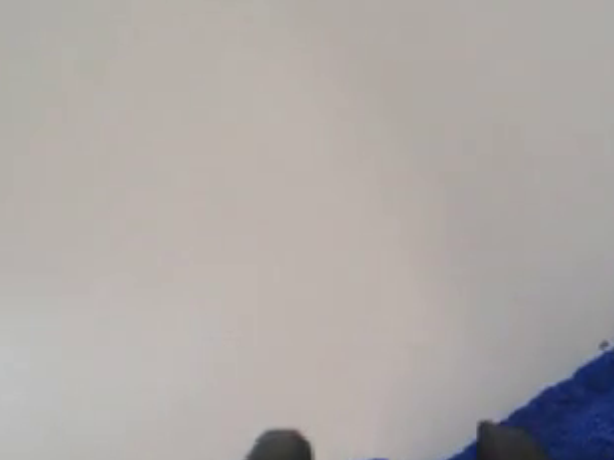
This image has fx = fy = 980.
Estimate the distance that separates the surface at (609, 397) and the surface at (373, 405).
4.4 cm
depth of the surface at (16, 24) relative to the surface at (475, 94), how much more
4.7 cm
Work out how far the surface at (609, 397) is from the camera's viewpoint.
14.7 cm
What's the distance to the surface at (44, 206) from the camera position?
21.0 cm
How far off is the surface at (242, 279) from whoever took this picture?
18.8 cm
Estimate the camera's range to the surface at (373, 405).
17.4 cm
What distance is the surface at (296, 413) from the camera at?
18.1 cm
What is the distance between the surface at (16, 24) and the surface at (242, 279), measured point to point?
7.9 cm
